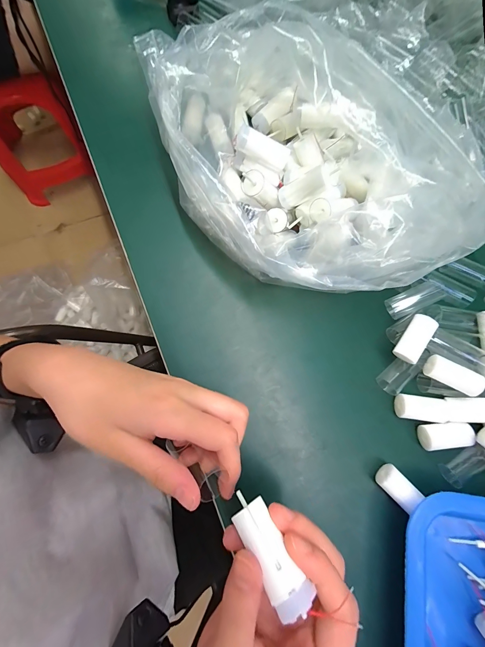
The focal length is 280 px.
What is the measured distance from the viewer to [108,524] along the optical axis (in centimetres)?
31.2

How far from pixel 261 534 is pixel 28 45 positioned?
109.9cm

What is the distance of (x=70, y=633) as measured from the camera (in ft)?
0.71

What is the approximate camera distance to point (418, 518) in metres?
0.22

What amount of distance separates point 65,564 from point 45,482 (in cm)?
7.1

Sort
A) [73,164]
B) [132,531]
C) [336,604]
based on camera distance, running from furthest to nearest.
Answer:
[73,164]
[132,531]
[336,604]

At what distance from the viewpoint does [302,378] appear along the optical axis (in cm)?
26.1

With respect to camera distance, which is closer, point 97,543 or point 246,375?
point 246,375

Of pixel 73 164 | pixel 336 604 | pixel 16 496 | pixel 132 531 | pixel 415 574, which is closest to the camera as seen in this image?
pixel 336 604

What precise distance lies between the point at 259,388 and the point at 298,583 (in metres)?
0.14

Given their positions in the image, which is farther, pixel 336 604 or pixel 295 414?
pixel 295 414

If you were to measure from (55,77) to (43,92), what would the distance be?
5.4cm

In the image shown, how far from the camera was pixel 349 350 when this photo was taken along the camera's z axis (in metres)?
0.27

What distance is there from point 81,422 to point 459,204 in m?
0.31

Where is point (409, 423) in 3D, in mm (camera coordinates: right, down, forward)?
(152, 90, 253)

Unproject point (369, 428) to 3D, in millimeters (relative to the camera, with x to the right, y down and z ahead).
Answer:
(115, 94, 252)

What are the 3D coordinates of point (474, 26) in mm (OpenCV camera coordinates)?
(278, -356, 326)

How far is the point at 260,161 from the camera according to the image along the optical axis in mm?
257

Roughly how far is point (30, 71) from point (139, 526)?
1.09 metres

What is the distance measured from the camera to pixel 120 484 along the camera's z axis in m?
0.35

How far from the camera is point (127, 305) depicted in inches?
34.01

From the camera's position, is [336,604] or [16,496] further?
[16,496]

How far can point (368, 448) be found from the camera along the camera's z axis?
0.816 ft
